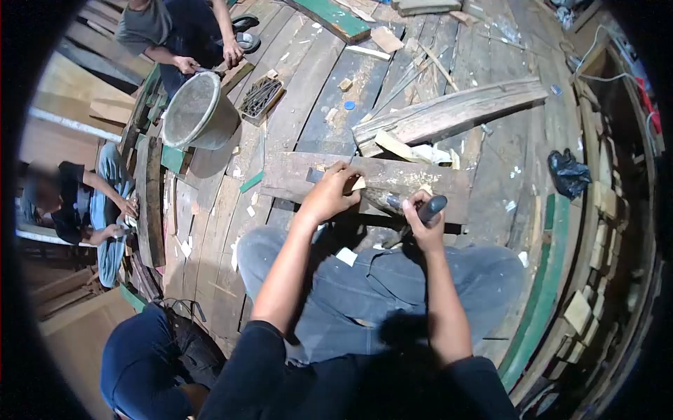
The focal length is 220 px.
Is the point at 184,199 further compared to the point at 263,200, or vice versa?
the point at 184,199

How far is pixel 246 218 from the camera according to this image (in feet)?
2.227

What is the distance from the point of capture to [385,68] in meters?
0.651

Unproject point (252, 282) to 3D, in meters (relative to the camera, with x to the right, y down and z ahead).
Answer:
(-0.186, 0.155, 0.389)

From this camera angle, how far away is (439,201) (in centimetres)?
28.6

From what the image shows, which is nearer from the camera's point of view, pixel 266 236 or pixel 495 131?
pixel 266 236

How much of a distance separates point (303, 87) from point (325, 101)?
0.115 metres

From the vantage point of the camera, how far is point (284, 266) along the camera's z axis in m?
0.340

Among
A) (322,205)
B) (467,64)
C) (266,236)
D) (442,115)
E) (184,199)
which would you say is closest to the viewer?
(322,205)

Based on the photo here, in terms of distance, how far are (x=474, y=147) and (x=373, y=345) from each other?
0.646 metres

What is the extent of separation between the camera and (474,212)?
57.8cm

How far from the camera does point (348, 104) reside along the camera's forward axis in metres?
0.656

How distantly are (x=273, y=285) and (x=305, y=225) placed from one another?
117mm

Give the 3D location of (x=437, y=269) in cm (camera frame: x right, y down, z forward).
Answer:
(16.7, 11.4, 34.7)

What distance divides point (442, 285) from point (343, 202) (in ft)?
0.786

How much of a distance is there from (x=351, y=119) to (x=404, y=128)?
177 millimetres

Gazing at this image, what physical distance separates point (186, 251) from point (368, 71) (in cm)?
102.3

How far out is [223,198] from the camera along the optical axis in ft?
2.294

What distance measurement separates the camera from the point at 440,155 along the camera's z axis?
59.4 cm

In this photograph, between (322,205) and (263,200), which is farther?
(263,200)

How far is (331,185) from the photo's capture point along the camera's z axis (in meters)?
0.376

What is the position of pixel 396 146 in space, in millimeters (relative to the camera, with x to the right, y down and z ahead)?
(140, -161, 552)

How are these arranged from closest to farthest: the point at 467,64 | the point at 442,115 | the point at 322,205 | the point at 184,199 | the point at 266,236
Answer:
the point at 322,205
the point at 266,236
the point at 442,115
the point at 467,64
the point at 184,199
